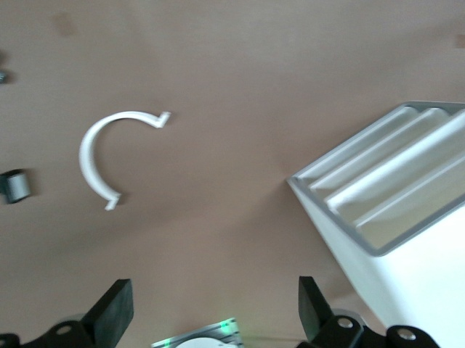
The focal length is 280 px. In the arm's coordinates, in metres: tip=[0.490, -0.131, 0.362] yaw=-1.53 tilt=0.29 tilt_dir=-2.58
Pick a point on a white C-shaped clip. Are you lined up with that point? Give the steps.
White C-shaped clip: pixel (92, 177)
Spot straight below the gripper: (198, 146)
Gap right in the picture: about -0.183 m
Gap up in the picture: about -0.041 m
Picture right, in the arm's axes = (cos(yaw), sin(yaw)) = (cos(-1.53), sin(-1.53)) = (0.041, -0.999)
Picture up, in the arm's axes = (-sin(yaw), cos(yaw)) = (0.999, 0.041)
Move = gap right * picture right + gap up * picture up = -0.183 * (0.041, -0.999) + (-0.041) * (0.999, 0.041) = (-0.048, 0.181) m
Goal = tip + move = (0.490, -0.131) + (-0.048, 0.181) = (0.442, 0.050) m
Distance to move = sqrt((-0.048)^2 + 0.181^2) = 0.187 m
Lined up (within 0.02 m)? 0.187 >= 0.02, so no
